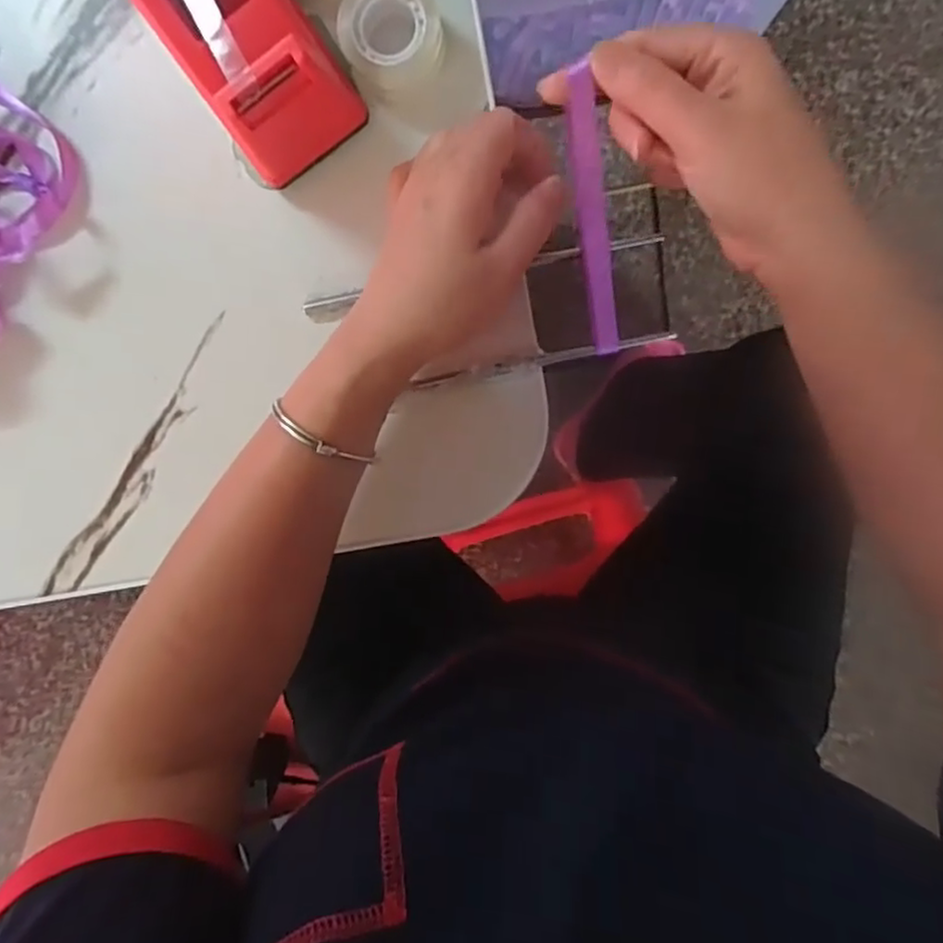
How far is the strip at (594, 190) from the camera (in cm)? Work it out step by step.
Edge pixels: (576, 63), (604, 354)
Real span: about 13.2 cm
Span in the image = sqrt((604 - 576)^2 + (354 - 63)^2) = 292 px
Focal length: about 670 px
Distance = focal length * real span / span in the image = 670 * 13.2 / 292 = 30.3 cm
